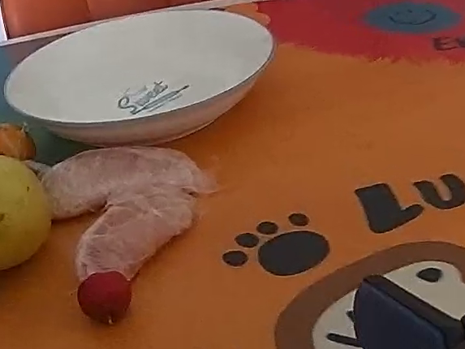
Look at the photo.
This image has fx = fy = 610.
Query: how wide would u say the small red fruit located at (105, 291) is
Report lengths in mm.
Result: About 24 mm, judging by the image.
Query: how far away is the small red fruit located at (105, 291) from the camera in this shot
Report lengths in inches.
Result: It's about 10.6 in away.
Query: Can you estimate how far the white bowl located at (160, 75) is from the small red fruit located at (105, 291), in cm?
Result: 25.3 cm or so.
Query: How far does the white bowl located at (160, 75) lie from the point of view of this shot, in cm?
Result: 49.1 cm from the camera.
